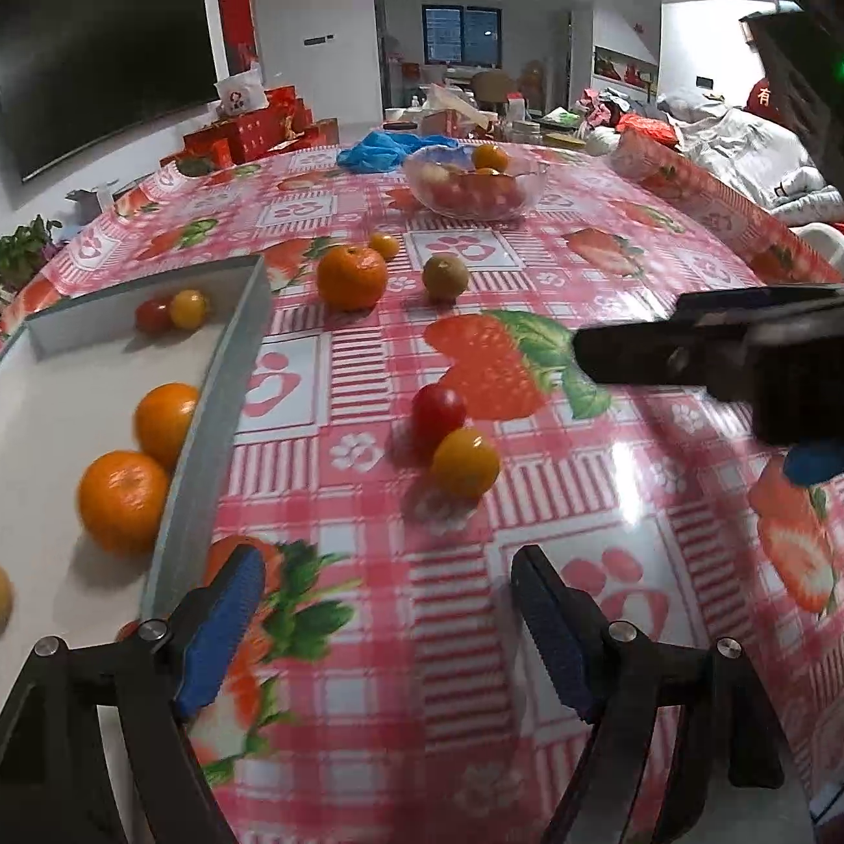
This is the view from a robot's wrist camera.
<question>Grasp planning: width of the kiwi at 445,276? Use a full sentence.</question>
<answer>The kiwi at 445,276 is approximately 1.0 inches in width.</answer>
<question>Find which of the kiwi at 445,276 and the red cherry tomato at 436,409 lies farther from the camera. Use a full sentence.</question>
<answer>Checking the kiwi at 445,276 against the red cherry tomato at 436,409, the farther from the camera turns out to be the kiwi.</answer>
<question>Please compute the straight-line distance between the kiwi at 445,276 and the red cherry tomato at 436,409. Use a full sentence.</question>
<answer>The actual distance between the kiwi at 445,276 and the red cherry tomato at 436,409 is close to 3.8 inches.</answer>
